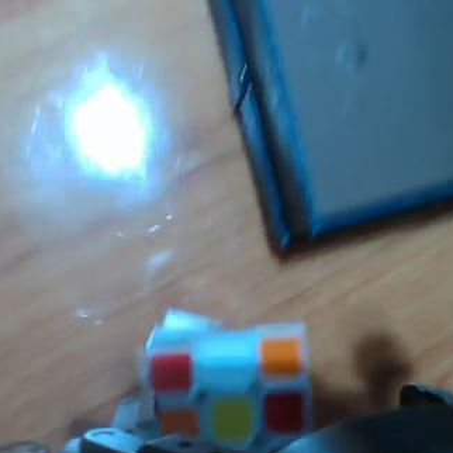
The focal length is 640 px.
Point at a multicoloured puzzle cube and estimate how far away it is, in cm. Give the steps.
Location: (228, 374)
Edge pixels: (146, 375), (310, 392)
Apparent span = sqrt((310 - 146)^2 + (392 - 375)^2) = 165 px
True span ≈ 5.7 cm
Depth = focal length * true span / apparent span = 640 * 5.7 / 165 = 22.1 cm
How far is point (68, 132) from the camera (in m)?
0.314
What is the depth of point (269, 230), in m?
0.322
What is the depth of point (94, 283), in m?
0.316
